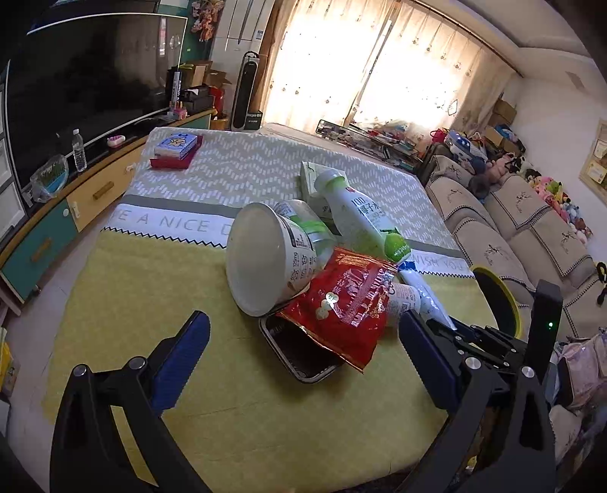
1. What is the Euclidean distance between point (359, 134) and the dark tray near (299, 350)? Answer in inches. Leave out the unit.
105.5
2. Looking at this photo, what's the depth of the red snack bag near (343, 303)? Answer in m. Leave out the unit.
0.179
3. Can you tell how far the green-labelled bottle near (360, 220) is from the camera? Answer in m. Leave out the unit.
0.257
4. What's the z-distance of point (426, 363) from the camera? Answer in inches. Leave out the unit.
3.1
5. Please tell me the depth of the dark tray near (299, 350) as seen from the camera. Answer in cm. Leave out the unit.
17.0
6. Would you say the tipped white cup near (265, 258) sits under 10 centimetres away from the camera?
no
